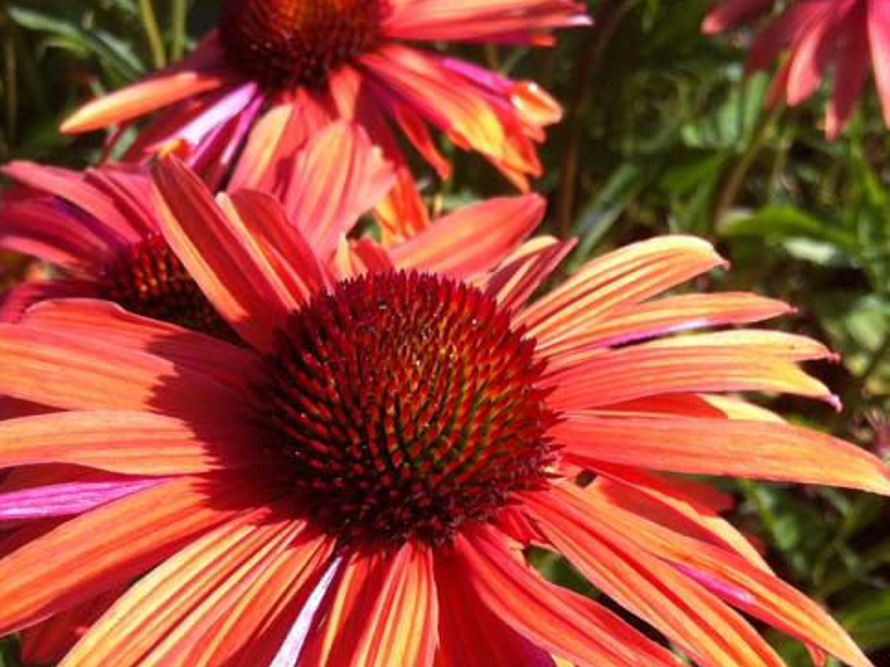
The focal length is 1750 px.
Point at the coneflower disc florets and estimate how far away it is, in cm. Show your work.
Location: (405, 406)
Edges: (265, 370), (552, 454)
Size in pixels = √((552 - 265)² + (454 - 370)²) = 299 px
Physical size ≈ 3.3 cm
Distance from the camera = focal length × physical size / size in pixels = 1750 × 3.3 / 299 = 19.3 cm
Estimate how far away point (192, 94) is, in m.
0.27
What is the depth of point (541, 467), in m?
0.20
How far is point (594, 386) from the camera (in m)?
0.20
